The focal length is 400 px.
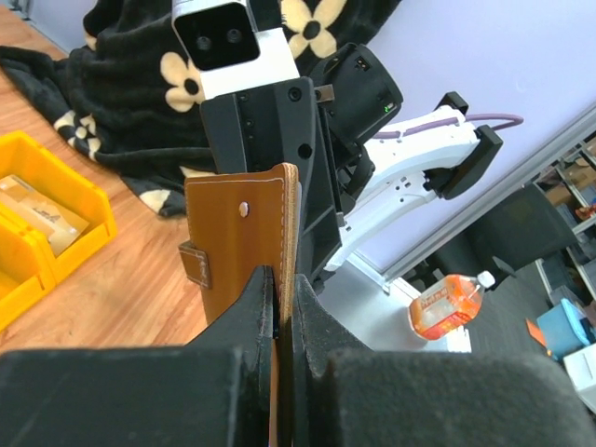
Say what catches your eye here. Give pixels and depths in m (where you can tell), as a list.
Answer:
- yellow three-compartment bin (76, 250): 0.499 m
- brown cover (243, 229)

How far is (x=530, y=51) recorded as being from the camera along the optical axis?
691 millimetres

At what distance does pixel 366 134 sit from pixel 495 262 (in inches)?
86.25

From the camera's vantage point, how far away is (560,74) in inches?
27.45

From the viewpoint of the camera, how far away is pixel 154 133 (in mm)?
658

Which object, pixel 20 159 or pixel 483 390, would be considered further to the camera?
pixel 20 159

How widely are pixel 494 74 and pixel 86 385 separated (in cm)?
82.9

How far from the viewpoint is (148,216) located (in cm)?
66.3

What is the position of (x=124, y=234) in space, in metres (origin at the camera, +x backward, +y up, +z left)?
(-0.611, -0.017, 0.268)

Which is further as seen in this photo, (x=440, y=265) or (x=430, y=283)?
(x=430, y=283)

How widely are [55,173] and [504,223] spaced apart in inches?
99.75

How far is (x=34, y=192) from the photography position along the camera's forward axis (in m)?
0.540

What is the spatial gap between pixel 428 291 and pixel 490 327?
2649 mm

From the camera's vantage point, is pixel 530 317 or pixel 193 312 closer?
pixel 193 312

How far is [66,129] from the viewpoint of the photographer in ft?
2.140

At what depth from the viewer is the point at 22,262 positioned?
0.444 m

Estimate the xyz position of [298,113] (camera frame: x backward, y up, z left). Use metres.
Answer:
(-0.218, 0.060, 0.000)

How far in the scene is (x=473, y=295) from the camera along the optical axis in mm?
850
